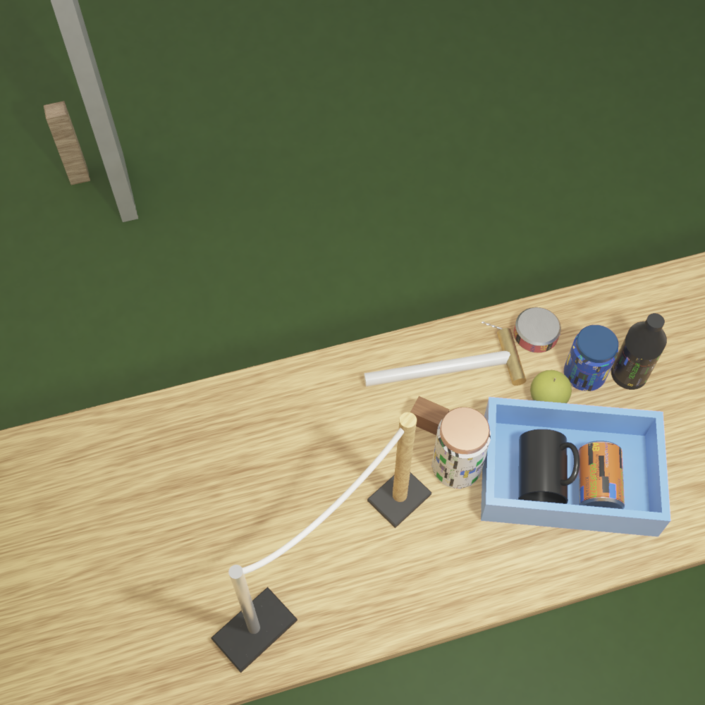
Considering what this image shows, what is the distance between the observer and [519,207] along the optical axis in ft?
10.052

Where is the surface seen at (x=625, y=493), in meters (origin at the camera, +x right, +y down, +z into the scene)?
(0.472, 0.244, 1.697)

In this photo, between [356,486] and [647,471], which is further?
[647,471]

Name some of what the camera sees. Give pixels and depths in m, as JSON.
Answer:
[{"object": "bottle", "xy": [639, 352], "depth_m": 1.696}, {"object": "jar", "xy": [460, 448], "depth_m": 1.576}]

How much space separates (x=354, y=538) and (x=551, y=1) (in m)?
2.561

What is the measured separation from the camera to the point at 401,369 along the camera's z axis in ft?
5.890

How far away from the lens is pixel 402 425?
143.0 centimetres

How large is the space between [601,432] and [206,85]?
2112 millimetres

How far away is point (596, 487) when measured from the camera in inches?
64.04

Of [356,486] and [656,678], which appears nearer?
[356,486]

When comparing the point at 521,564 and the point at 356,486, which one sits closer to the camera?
the point at 356,486

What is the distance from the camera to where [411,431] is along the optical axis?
4.732 feet

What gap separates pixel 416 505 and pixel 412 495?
0.062ft

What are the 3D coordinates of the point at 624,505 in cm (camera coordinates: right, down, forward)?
(46.8, 26.2, 168.6)

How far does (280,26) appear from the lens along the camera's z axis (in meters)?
3.476

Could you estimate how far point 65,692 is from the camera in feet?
5.024

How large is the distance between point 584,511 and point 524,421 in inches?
8.40

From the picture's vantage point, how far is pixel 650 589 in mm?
2450
